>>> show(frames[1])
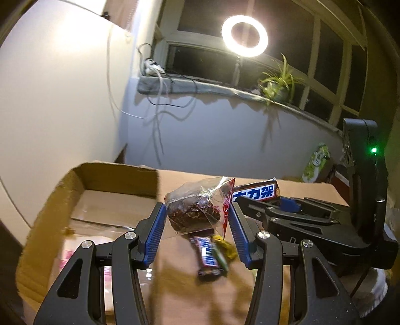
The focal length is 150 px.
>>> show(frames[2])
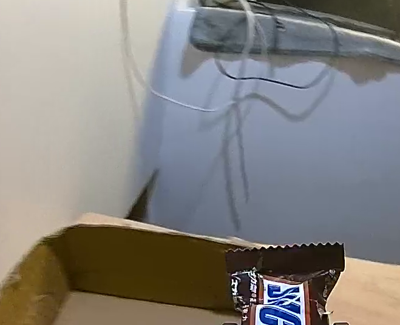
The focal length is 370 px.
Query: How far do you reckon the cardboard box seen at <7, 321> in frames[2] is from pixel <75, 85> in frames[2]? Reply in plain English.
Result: It's about 257 millimetres.
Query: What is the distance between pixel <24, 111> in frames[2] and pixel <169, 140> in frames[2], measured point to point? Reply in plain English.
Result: 462 millimetres or so.
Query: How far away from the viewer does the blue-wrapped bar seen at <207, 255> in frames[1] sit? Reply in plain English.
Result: 184 millimetres.
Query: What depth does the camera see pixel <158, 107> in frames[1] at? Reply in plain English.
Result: The depth is 644 millimetres.
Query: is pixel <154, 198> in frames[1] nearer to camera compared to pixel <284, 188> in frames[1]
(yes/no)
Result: yes
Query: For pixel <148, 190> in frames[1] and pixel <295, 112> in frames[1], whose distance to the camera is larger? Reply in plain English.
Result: Pixel <295, 112> in frames[1].
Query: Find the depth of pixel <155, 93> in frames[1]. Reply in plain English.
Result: Roughly 598 millimetres.
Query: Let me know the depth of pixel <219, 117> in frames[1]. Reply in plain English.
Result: The camera is 691 millimetres from pixel <219, 117> in frames[1].
